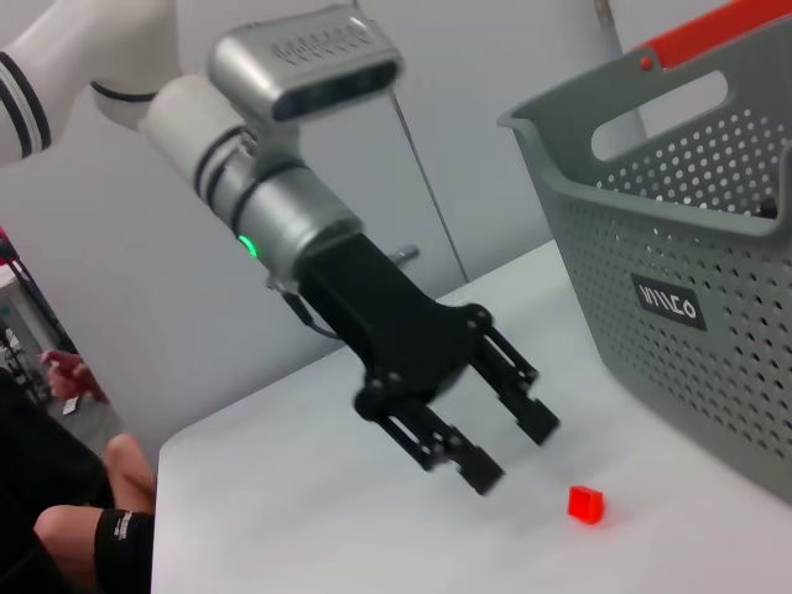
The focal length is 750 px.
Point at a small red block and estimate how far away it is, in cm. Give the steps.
Position in the image: (587, 501)
Opposite edges: (568, 505), (603, 505)
Size in pixels = 603 - 568 = 35 px
Real size ~ 1.9 cm
Distance = focal length * real size / size in pixels = 750 * 1.9 / 35 = 40.7 cm
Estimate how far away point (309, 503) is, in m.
0.55
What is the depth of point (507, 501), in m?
0.46
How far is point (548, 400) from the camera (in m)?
0.54
